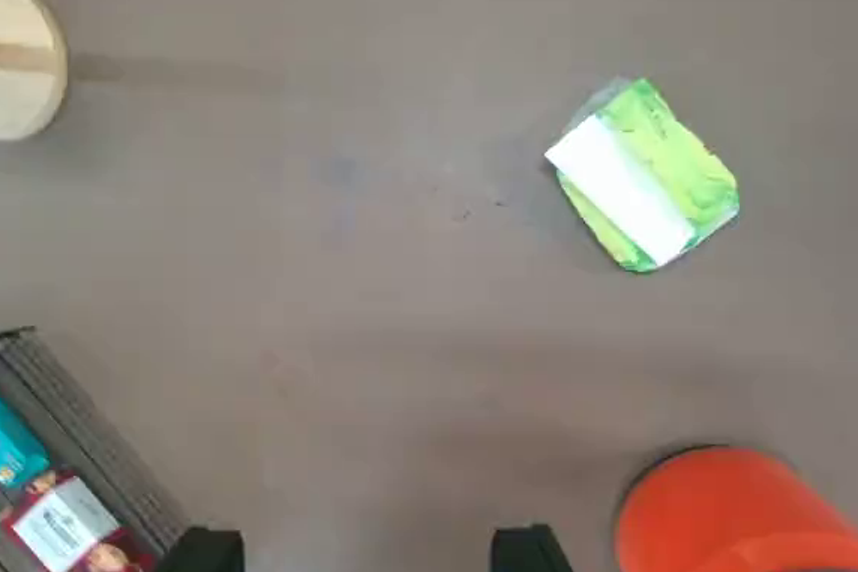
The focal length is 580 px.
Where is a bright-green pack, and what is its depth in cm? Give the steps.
Position in the image: (644, 173)
Endpoints: (587, 103), (694, 246)
Span in pixels = √((694 − 587)² + (246 − 103)²) = 179 px
Actual span ≈ 14.5 cm
Distance from the camera = focal length × actual span ÷ span in pixels = 580 × 14.5 ÷ 179 = 47.0 cm
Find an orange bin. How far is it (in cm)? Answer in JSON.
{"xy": [734, 547], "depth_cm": 39.1}
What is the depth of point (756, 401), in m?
0.528
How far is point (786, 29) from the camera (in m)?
0.470
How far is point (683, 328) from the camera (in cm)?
52.7
